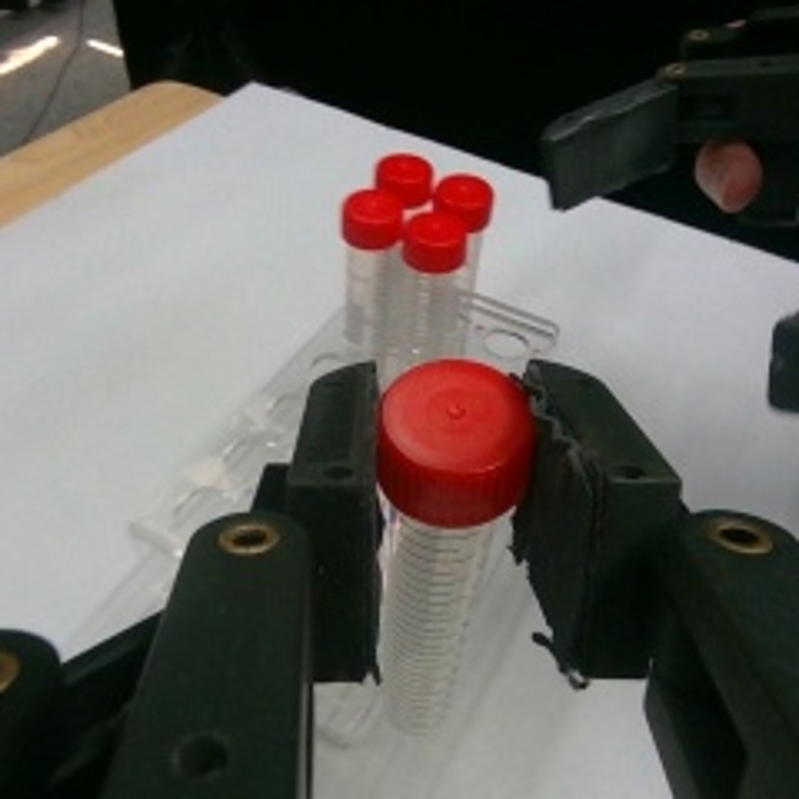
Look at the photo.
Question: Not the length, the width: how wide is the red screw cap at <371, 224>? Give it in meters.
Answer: 0.019 meters

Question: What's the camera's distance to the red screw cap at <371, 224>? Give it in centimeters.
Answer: 23.1 centimeters

